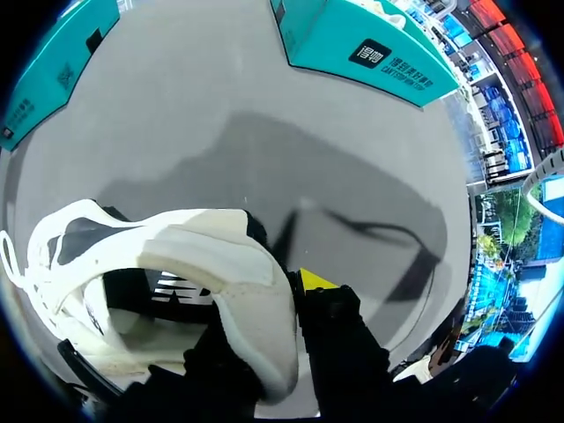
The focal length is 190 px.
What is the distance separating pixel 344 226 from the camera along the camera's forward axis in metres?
0.22

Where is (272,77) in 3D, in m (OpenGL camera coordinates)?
(-0.018, 0.174, -0.217)

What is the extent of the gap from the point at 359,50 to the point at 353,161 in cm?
17.4

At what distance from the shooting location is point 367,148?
25.3 centimetres

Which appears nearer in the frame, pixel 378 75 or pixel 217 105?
pixel 217 105

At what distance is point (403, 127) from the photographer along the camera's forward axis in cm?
29.6

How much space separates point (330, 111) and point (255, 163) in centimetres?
13.7

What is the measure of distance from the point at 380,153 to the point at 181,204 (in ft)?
0.92

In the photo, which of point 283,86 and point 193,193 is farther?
point 283,86

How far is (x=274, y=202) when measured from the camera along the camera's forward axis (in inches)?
7.85

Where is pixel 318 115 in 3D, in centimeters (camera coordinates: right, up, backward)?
(4.4, 11.7, -23.1)

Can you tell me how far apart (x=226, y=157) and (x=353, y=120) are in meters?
0.19

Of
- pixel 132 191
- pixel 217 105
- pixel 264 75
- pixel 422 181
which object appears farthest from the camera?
pixel 422 181

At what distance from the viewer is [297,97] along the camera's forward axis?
22.5cm

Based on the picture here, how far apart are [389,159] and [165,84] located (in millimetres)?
350

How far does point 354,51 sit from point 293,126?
157 mm

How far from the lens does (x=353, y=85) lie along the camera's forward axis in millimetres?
264

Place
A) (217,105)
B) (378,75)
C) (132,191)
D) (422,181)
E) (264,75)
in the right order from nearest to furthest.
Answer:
(132,191), (217,105), (264,75), (378,75), (422,181)

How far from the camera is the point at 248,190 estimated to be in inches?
7.55

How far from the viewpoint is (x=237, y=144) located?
19.3 cm

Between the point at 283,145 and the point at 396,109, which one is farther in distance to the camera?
the point at 396,109

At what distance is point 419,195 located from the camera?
28.7cm

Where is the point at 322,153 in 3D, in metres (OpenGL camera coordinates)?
(0.046, 0.061, -0.225)
